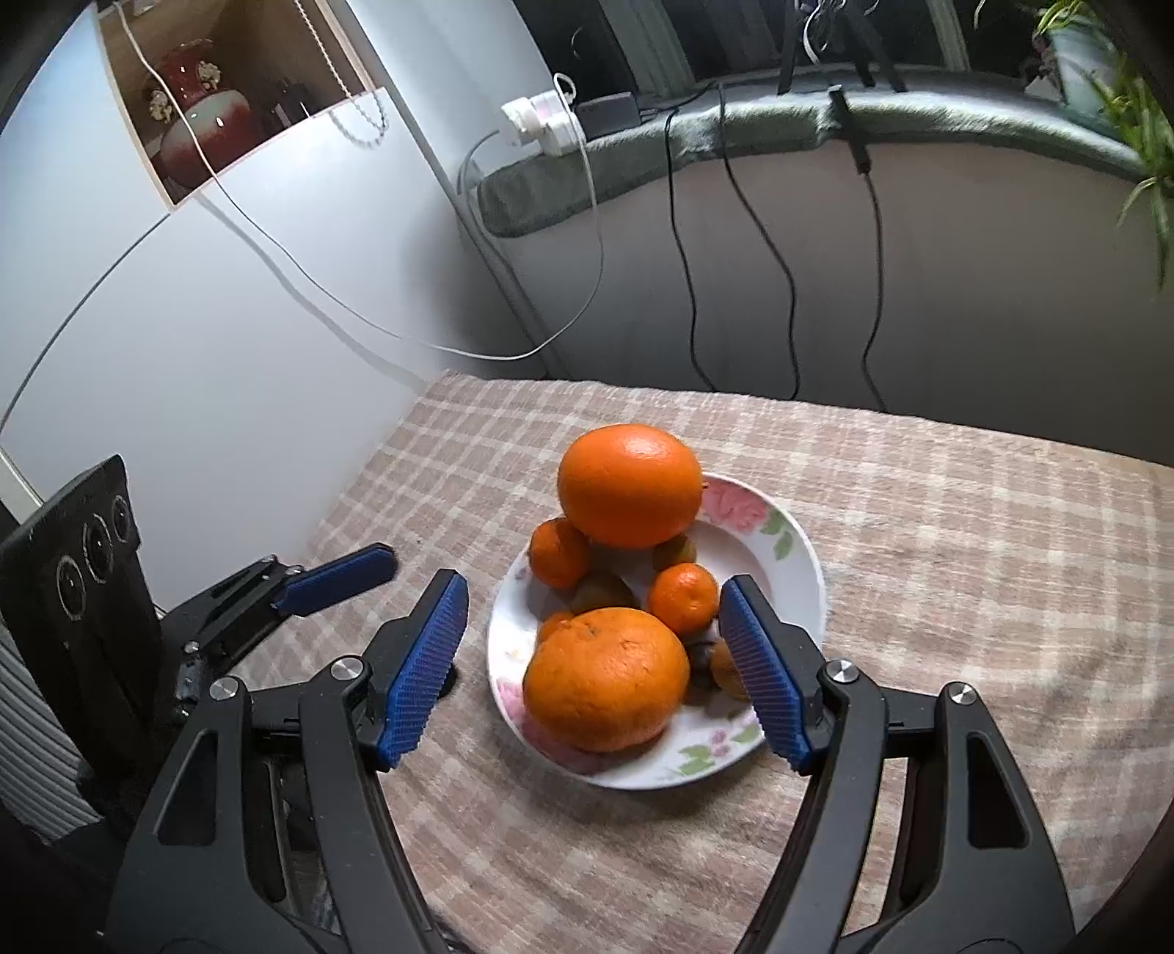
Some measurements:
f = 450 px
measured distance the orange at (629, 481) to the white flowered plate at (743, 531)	7.4cm
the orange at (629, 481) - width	7.2cm
